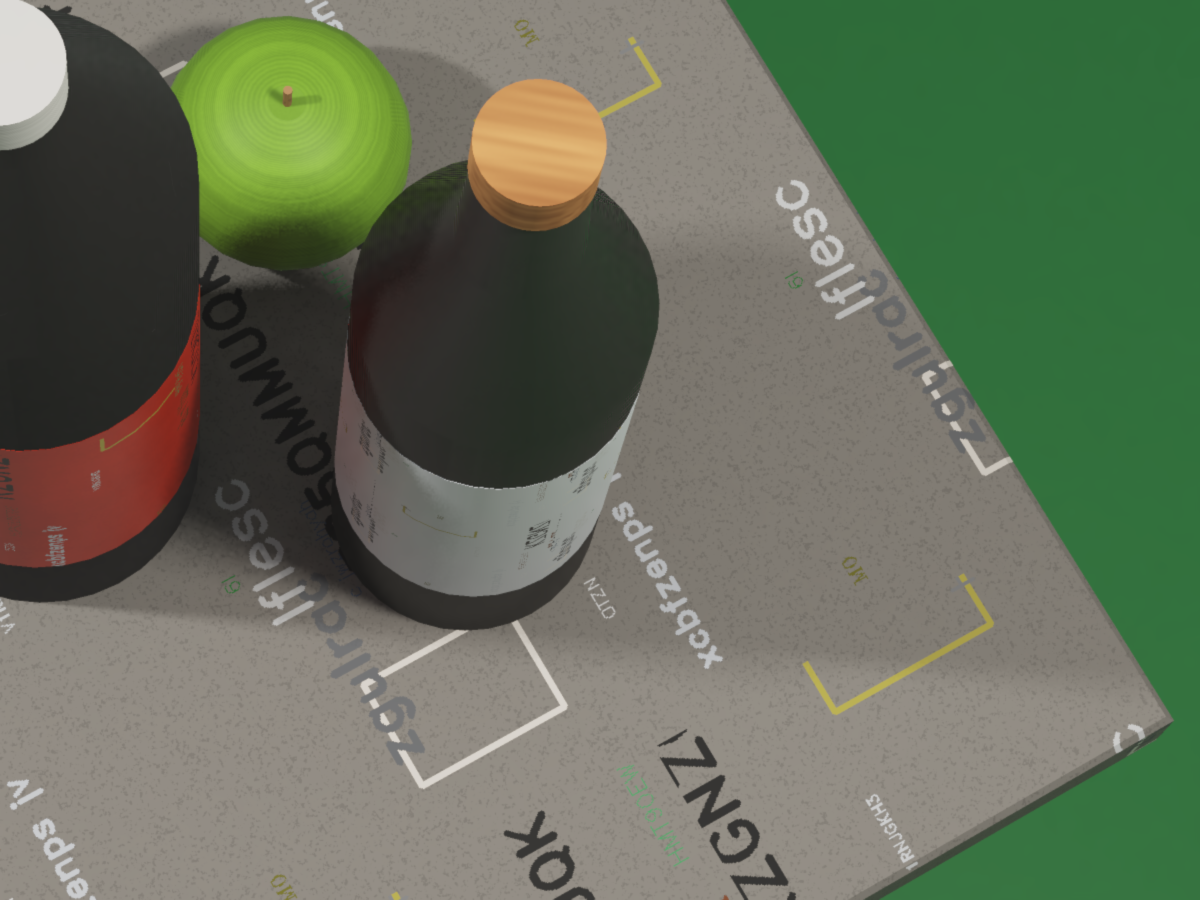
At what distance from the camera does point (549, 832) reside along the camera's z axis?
1.278 meters

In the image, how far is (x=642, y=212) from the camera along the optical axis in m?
1.331

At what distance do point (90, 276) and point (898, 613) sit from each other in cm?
33.6

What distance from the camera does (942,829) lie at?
1.287 meters

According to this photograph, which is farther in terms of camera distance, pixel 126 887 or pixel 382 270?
pixel 126 887

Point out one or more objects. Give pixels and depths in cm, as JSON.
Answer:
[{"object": "bottle", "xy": [491, 368], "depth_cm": 109.0}]

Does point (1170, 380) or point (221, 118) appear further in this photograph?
point (1170, 380)

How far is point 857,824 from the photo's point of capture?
1.286m

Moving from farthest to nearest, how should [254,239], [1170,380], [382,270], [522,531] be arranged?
[1170,380] > [254,239] > [522,531] > [382,270]

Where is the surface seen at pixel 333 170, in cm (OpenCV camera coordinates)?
(-7.4, -7.7, 126.2)

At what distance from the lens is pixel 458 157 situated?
4.365 ft

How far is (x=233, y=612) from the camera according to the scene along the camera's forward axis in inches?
50.68

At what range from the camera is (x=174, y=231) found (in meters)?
1.067

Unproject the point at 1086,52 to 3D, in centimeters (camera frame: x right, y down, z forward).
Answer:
(22.6, -18.5, 212.5)

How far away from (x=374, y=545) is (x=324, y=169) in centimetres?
10.6

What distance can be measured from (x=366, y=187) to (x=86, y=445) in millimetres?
160

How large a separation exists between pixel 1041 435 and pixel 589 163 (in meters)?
1.079

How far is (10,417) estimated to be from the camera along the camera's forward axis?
110.7 centimetres
